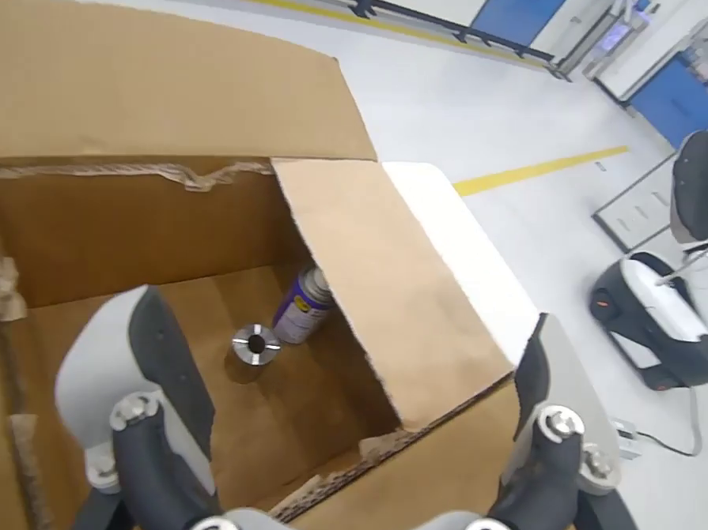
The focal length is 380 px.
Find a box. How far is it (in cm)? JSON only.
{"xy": [191, 159], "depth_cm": 26.5}
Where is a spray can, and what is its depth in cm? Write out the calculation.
Pixel: (307, 304)
Endpoints: (286, 295), (323, 320)
Size in pixels = √((323 - 286)² + (320 - 295)²) = 45 px
Physical size ≈ 4.2 cm
Depth = focal length · physical size / size in pixels = 380 · 4.2 / 45 = 35.5 cm
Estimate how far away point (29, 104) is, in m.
0.214
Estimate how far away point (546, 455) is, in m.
0.078
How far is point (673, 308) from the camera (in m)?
1.645
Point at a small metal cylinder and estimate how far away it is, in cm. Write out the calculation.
Pixel: (255, 347)
Endpoints: (228, 376), (270, 328)
Size in pixels = √((270 - 228)² + (376 - 328)²) = 64 px
Physical size ≈ 5.8 cm
Depth = focal length · physical size / size in pixels = 380 · 5.8 / 64 = 34.4 cm
